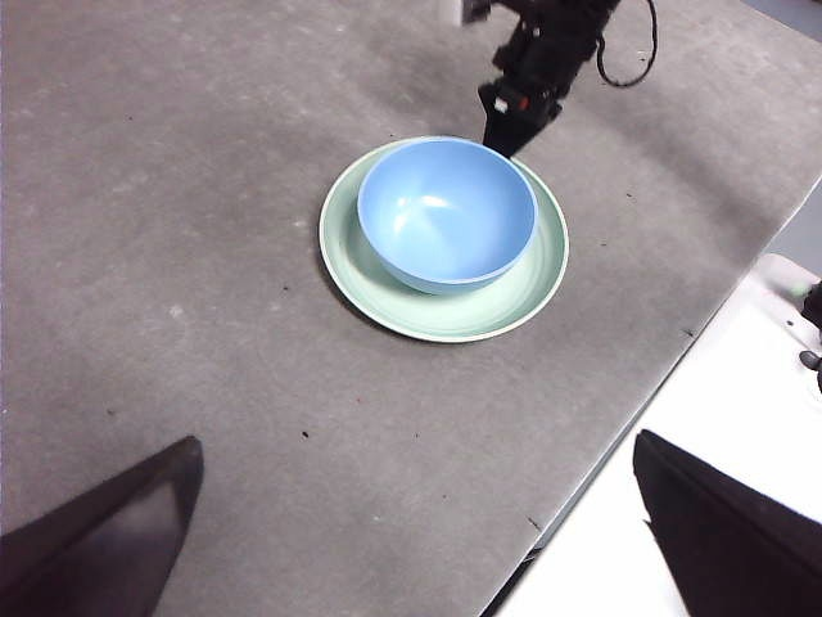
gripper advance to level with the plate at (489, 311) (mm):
324
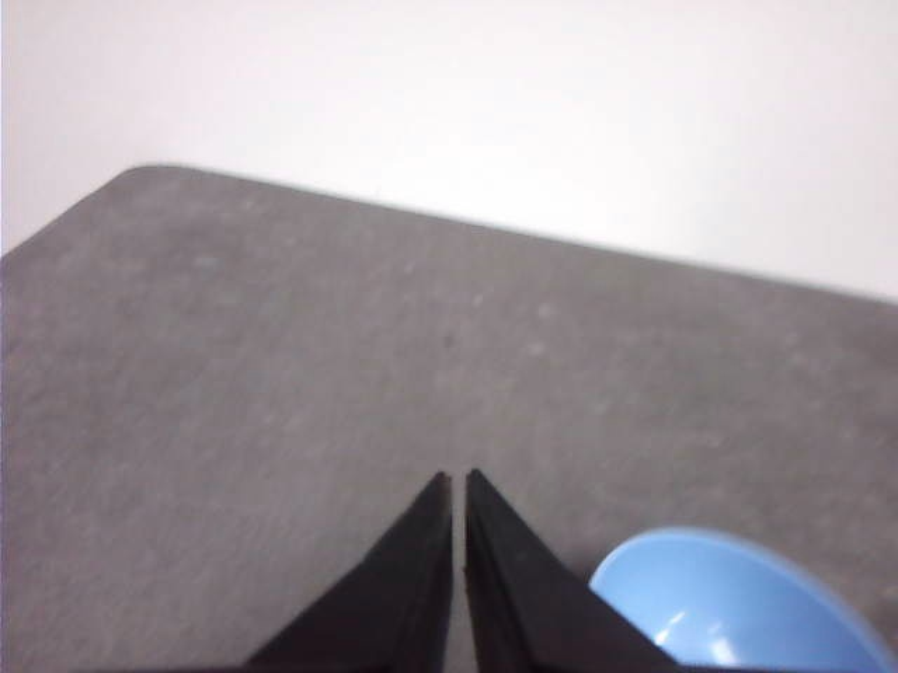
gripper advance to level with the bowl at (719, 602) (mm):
140
